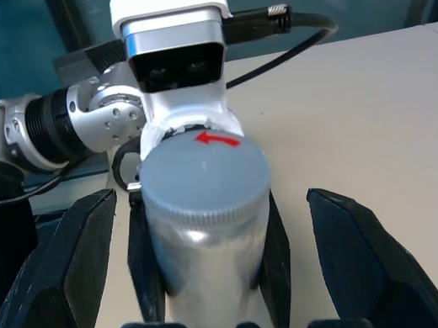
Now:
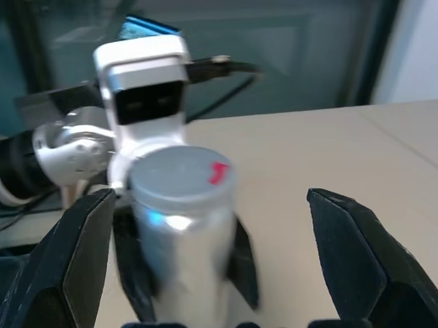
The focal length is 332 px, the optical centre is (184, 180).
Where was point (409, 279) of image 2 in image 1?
on the gripper
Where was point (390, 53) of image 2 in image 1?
out of view
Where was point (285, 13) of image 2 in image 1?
out of view
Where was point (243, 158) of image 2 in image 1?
[297, 104]
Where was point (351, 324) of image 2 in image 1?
on the gripper
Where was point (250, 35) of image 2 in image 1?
out of view
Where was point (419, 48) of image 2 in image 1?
out of view
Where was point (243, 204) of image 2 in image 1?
[298, 156]
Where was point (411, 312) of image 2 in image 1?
on the gripper
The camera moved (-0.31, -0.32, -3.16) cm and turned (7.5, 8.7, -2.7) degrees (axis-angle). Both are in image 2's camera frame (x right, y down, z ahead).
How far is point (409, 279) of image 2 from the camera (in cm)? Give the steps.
Same point in image 1: it moves with the camera, so can't triangulate
Estimated depth ≈ 7.5 cm
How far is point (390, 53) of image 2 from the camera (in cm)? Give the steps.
Same point in image 1: out of view, so can't triangulate
Estimated depth ≈ 144.5 cm
